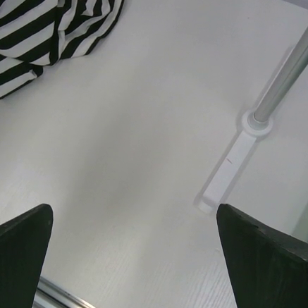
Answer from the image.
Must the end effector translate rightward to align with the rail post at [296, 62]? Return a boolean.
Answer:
True
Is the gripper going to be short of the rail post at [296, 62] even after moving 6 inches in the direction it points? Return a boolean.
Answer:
True
